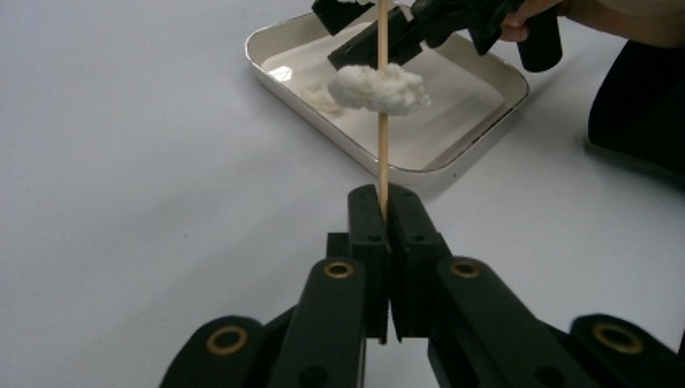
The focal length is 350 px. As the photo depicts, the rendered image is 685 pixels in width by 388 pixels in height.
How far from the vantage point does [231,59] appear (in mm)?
233

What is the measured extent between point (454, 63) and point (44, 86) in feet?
0.87

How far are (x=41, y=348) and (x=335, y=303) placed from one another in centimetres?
11.9

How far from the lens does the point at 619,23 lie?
0.660ft

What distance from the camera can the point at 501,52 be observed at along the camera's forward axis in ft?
0.97

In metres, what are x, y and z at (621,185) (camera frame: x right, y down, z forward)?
(0.171, -0.005, 0.212)

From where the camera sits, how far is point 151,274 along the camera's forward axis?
0.14 meters

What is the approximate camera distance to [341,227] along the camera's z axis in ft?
0.54

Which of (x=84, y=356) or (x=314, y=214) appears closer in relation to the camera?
(x=84, y=356)

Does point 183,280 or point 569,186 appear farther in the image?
point 569,186

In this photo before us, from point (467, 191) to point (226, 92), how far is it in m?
0.15

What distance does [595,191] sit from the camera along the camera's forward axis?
20.5 cm

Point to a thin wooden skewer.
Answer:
(383, 136)

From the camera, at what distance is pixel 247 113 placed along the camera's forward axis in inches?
7.95

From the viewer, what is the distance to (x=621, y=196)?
0.21m

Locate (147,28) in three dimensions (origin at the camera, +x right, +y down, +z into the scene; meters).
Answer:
(-0.133, -0.114, 0.240)

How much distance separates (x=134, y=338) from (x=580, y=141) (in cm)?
27.3

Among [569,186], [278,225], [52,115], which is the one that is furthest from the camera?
[569,186]
